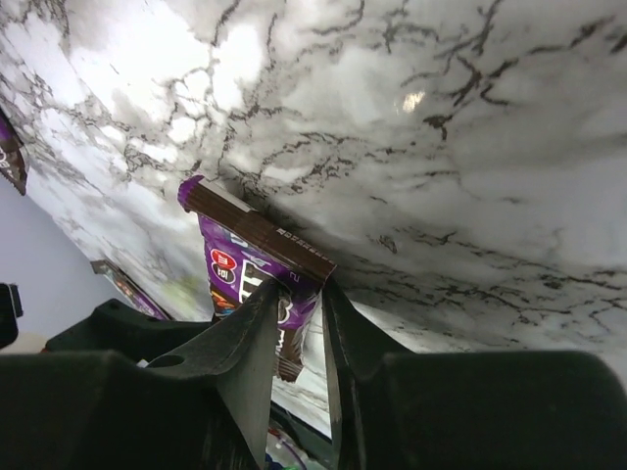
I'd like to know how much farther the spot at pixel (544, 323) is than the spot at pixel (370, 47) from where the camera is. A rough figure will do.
~2cm

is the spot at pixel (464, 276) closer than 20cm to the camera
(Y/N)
Y

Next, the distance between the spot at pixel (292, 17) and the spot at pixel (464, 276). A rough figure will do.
~7cm

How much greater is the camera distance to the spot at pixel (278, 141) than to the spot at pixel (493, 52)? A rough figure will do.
~5cm

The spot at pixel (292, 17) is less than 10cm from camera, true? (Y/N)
Y

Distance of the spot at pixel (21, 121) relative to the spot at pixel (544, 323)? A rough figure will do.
~35cm

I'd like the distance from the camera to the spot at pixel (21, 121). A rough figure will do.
~28cm

